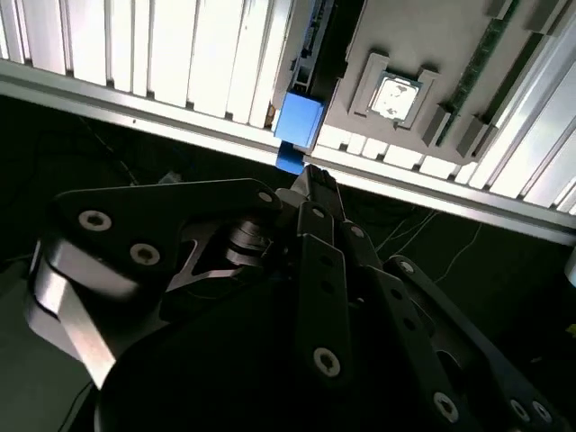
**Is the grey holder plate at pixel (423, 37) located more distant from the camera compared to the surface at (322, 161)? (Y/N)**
N

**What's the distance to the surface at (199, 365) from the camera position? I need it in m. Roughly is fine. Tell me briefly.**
0.06 m from the camera.

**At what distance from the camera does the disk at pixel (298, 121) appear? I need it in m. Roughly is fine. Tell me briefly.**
I'd say 0.19 m.

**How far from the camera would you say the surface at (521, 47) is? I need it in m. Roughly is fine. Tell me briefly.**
0.29 m from the camera.

